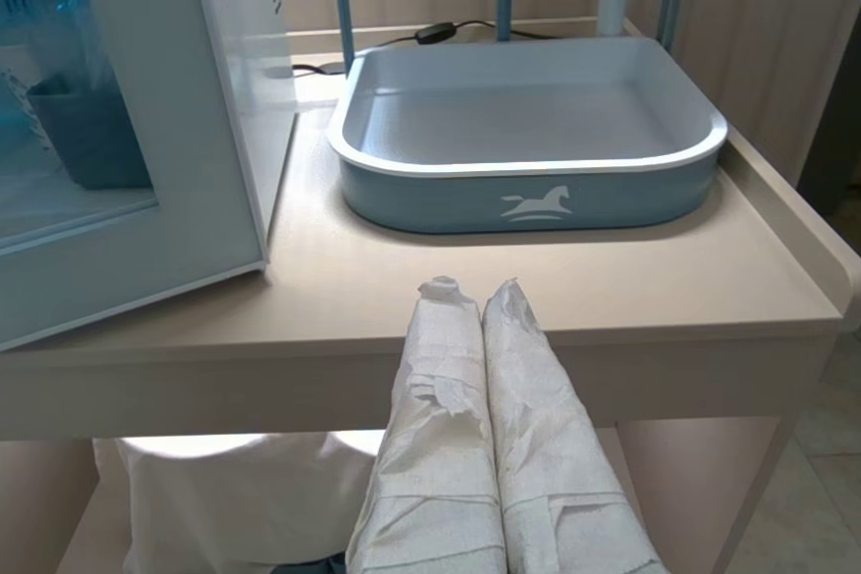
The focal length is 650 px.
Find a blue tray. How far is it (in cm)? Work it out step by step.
Pixel: (530, 194)
Endpoints: (329, 146), (727, 126)
Size in the image = √((727 - 329)² + (146 - 126)²) = 399 px
Physical size ≈ 34.0 cm
Depth = focal length · physical size / size in the image = 650 · 34.0 / 399 = 55.4 cm
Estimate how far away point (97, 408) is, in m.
0.497
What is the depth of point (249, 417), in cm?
50.5
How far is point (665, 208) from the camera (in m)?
0.535
